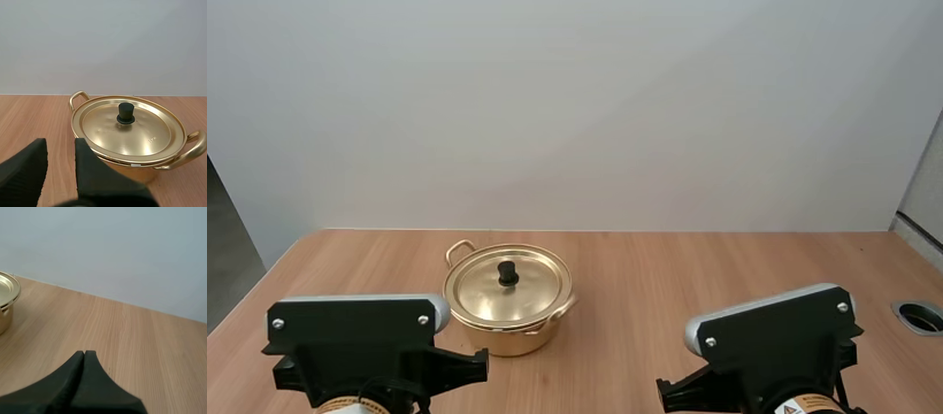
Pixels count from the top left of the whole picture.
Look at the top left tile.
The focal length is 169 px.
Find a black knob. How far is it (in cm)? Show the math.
Position in the image: (126, 113)
Edge pixels: (125, 102), (125, 124)
Span in the image = 124 - 102 = 22 px
Physical span ≈ 3.3 cm
Depth = focal length × physical span / span in the image = 169 × 3.3 / 22 = 25.3 cm
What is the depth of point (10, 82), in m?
0.500
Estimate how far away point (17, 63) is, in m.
0.468
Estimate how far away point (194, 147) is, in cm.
19.4
